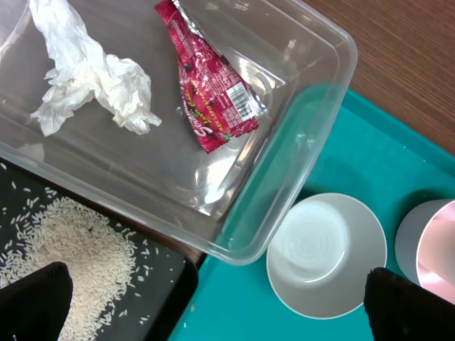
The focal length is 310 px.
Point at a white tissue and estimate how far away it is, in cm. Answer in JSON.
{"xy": [91, 75], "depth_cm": 23.9}
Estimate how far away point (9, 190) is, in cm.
28.5
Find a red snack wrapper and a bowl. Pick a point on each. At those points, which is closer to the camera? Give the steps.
Red snack wrapper: pixel (222, 107), depth ≈ 28.3 cm
Bowl: pixel (327, 249), depth ≈ 33.2 cm
Compare the depths: 28.3 < 33.2
Closer to the camera: red snack wrapper
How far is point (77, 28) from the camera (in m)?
0.223
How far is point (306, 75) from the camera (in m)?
0.302
